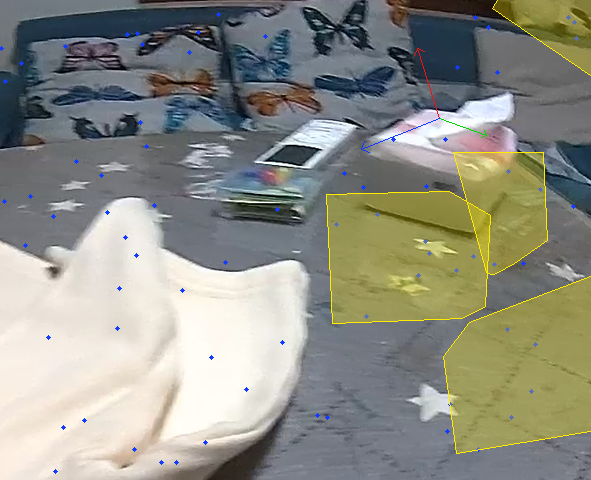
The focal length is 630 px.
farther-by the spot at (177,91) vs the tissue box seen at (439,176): 144.4 cm.
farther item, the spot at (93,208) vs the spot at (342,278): The spot at (93,208).
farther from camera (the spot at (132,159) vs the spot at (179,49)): The spot at (179,49).
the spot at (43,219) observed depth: 42.6 cm.
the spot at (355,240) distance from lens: 40.7 cm.
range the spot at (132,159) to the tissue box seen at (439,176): 27.5 cm.
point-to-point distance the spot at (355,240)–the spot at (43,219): 21.9 cm.
